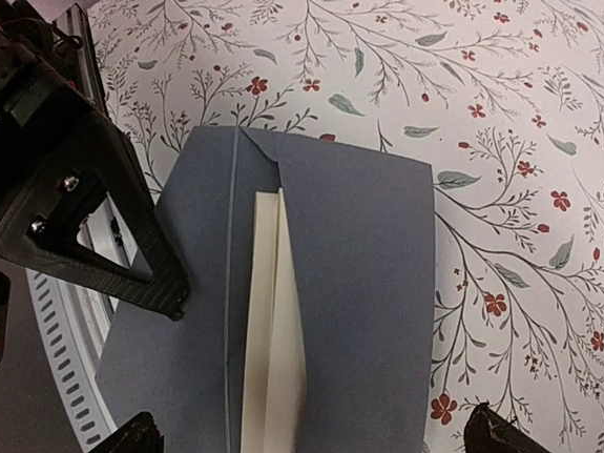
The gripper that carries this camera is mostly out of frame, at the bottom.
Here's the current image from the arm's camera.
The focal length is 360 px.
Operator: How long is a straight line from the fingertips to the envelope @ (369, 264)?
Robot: about 81 mm
